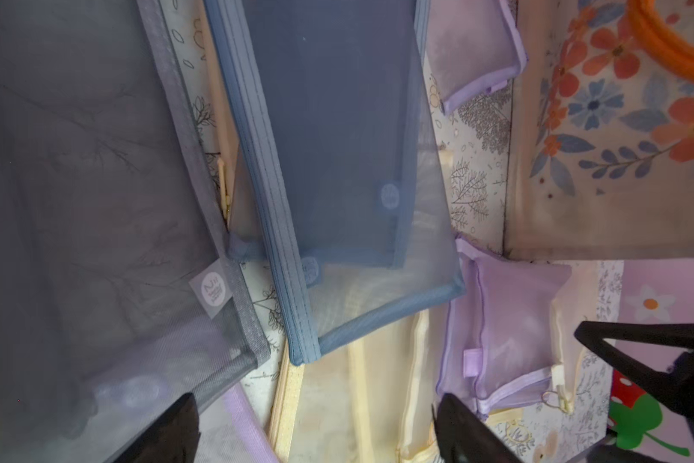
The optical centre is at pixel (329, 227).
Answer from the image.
how far away is the purple pouch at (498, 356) from the gripper's fingertips in x, y and z? use mm and camera axes x right, y down, z forward, measuring from the fingertips.
161, 49, 167

